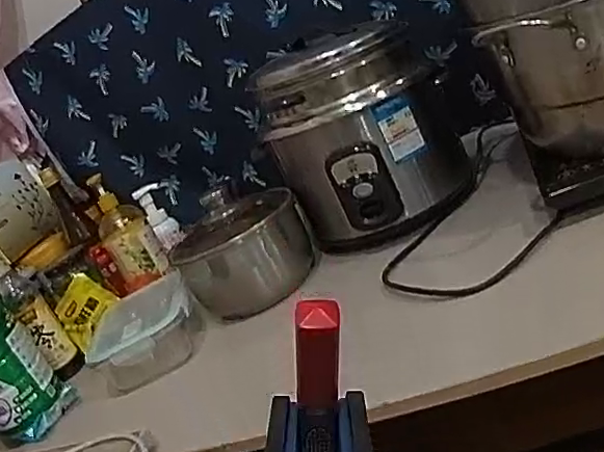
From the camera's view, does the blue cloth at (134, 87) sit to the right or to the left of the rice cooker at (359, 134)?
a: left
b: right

a

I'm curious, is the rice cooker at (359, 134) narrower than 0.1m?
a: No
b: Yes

a

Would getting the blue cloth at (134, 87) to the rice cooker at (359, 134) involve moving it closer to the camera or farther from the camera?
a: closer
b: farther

a

